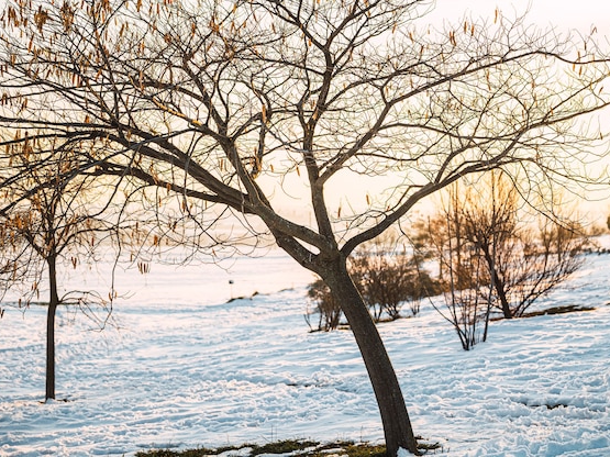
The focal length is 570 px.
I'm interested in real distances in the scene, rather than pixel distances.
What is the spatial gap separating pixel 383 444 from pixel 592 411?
253 cm

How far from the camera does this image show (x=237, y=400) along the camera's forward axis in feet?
32.9

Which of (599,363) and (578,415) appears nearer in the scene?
(578,415)

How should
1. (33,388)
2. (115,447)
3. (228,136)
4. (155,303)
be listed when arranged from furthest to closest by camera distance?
(155,303)
(33,388)
(115,447)
(228,136)

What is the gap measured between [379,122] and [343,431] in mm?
4050

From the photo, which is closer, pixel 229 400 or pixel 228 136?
pixel 228 136

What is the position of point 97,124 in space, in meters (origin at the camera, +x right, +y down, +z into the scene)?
(-1.78, -0.89, 4.84)

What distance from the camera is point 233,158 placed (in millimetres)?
5085

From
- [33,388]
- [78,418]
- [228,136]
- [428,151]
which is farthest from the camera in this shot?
[33,388]

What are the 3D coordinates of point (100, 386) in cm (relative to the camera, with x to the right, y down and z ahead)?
(-468, 361, 1293)

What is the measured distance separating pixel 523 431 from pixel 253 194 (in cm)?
398

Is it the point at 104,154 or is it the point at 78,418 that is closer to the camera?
the point at 104,154

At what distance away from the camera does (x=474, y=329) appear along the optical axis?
37.8 ft

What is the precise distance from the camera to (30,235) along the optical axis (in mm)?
4986

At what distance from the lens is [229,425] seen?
329 inches

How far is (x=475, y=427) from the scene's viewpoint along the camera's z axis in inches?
269

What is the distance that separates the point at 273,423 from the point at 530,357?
15.4ft

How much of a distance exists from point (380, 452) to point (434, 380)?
3666 millimetres

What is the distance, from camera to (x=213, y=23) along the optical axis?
4.57 meters

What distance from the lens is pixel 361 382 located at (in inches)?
405

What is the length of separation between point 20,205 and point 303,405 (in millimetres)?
5581

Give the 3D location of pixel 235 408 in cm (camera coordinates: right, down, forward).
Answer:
(-114, 297, 938)

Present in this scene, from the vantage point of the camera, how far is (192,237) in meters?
4.77
